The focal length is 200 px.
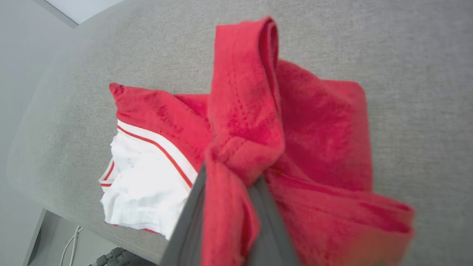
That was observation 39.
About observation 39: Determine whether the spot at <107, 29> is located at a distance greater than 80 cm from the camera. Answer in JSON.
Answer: {"result": false}
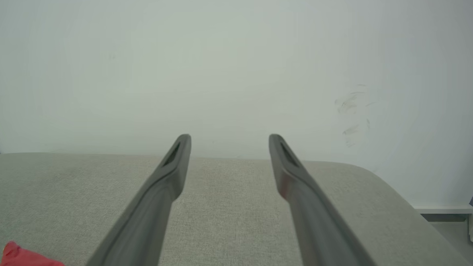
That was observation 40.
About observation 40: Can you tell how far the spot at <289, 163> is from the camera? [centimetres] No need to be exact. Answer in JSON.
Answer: {"result_cm": 9}
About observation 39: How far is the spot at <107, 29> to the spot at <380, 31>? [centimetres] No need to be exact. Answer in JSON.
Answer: {"result_cm": 51}
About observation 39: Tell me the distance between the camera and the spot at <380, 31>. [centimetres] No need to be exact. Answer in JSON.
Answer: {"result_cm": 18}
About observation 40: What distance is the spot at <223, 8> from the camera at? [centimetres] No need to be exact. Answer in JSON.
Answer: {"result_cm": 55}
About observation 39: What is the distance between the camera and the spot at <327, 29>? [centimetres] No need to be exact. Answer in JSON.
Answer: {"result_cm": 20}
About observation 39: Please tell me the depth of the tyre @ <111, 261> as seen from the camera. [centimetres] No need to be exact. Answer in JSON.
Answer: {"result_cm": 44}
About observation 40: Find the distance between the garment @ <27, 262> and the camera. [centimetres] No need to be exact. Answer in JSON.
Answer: {"result_cm": 20}
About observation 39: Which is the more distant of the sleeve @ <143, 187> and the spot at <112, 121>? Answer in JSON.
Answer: {"result": "spot at <112, 121>"}
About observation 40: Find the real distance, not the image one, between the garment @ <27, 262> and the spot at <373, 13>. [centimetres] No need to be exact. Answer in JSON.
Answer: {"result_cm": 86}
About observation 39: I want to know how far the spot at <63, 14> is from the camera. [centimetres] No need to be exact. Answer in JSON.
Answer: {"result_cm": 82}
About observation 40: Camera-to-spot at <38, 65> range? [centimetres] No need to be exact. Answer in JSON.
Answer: {"result_cm": 62}
